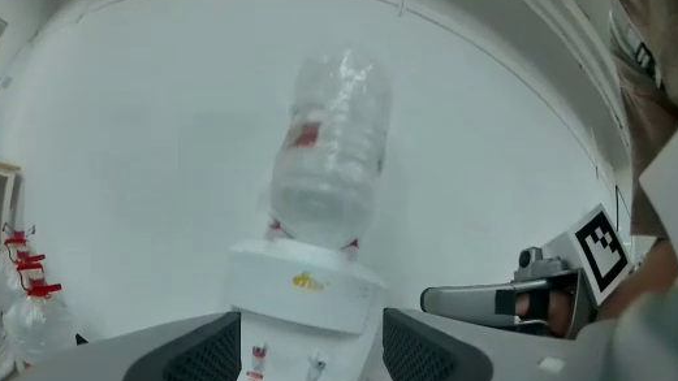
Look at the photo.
width check, the inverted bottle at (329, 159) vs 400 millimetres: is it wider
(Y/N)
N

Tell me how far into the scene the inverted bottle at (329, 159) sits, measured from the camera.
373 millimetres

